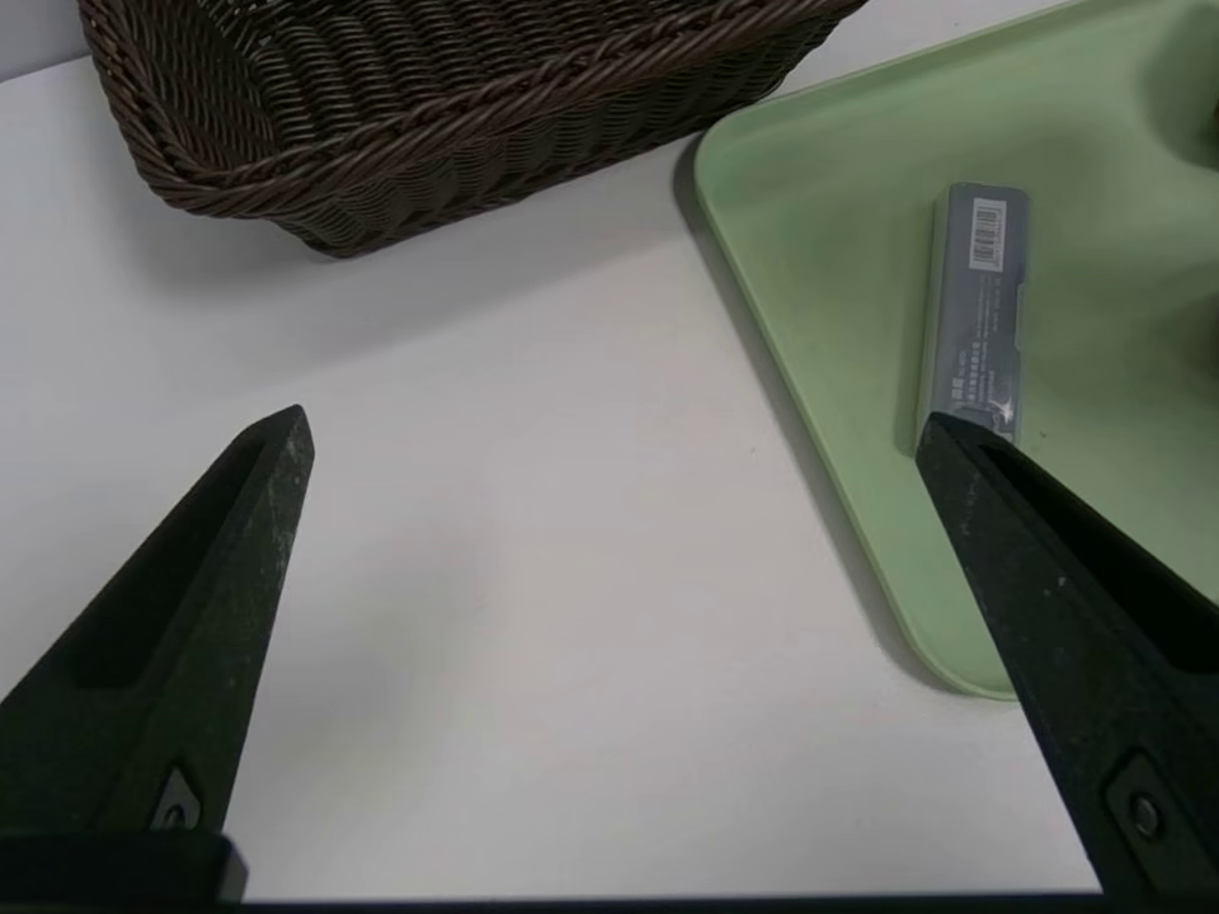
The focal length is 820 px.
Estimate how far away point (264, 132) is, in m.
0.372
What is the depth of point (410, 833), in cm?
29.5
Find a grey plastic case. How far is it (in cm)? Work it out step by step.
Pixel: (974, 305)
Edge pixels: (928, 308), (1020, 312)
Apparent size = sqrt((1020 - 928)^2 + (312 - 308)^2) = 92 px
True size ≈ 3.5 cm
Distance = focal length * true size / apparent size = 820 * 3.5 / 92 = 31.2 cm
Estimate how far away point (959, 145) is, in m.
0.366
